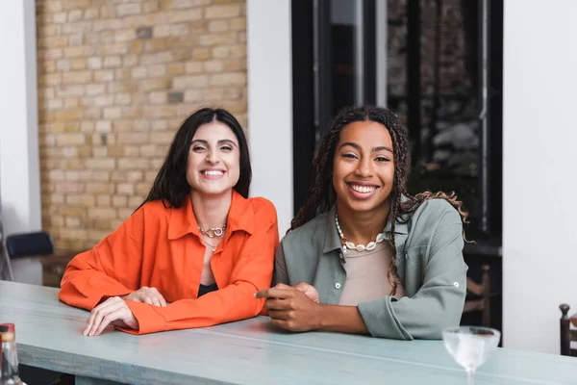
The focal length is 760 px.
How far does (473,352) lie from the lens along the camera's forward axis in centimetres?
142

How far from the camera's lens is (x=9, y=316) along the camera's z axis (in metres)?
2.29

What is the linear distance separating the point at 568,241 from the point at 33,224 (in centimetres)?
385

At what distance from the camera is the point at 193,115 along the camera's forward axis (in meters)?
2.46

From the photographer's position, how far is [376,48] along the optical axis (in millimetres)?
4758

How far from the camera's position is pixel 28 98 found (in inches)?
218

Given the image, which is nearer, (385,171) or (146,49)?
(385,171)

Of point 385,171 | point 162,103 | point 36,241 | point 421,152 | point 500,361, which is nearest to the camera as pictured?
point 500,361

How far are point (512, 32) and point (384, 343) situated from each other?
2.09 m

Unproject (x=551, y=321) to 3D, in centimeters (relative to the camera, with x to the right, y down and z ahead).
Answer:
(120, 59, 348)

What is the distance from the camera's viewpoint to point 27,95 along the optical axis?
219 inches

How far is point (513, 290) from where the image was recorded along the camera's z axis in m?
3.58

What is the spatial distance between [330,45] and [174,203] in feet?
8.14

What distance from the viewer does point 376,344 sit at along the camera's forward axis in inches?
73.4

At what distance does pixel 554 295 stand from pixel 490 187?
2.76ft

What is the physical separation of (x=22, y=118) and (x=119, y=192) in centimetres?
88

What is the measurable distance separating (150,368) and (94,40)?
452 centimetres

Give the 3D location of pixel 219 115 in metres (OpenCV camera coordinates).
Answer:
(-0.22, -0.25, 2.47)

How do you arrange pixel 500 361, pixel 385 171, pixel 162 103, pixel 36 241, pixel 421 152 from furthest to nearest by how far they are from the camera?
pixel 421 152 > pixel 162 103 > pixel 36 241 > pixel 385 171 > pixel 500 361

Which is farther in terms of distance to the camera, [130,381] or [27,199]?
[27,199]

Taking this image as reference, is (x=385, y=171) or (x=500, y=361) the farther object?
(x=385, y=171)

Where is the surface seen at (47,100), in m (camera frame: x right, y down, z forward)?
(-1.94, -0.74, 6.12)

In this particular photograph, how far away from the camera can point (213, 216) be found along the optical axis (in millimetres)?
2461
